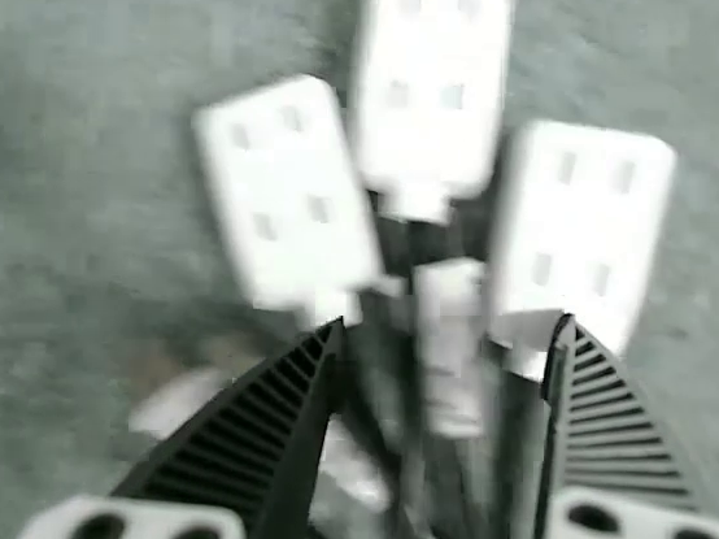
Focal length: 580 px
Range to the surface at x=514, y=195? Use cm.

12.7 centimeters

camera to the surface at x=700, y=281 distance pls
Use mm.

128 millimeters

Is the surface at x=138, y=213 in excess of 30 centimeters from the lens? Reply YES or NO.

NO

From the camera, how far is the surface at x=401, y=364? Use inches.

5.6 inches

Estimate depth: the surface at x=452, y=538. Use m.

0.142 meters

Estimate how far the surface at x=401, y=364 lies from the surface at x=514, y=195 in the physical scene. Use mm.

48 millimeters

